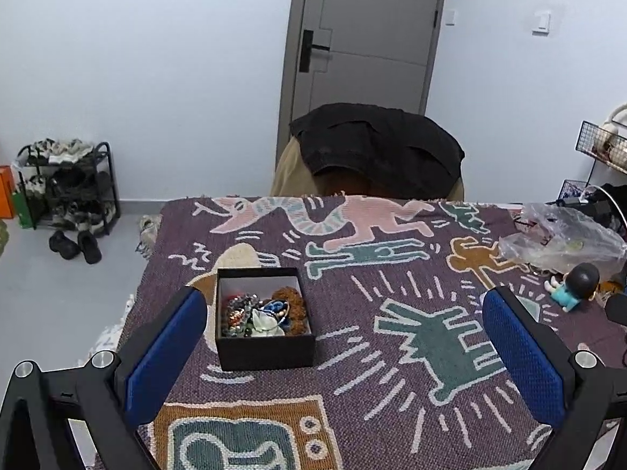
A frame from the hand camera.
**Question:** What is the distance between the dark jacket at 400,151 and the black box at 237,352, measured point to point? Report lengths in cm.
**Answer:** ~69.7 cm

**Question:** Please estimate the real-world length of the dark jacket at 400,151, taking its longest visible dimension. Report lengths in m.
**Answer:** ~0.484 m

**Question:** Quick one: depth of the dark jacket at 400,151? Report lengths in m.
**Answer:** ~0.882 m

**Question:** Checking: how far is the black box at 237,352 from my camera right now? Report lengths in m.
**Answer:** ~0.299 m

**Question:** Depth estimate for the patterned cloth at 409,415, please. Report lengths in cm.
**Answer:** ~28.9 cm

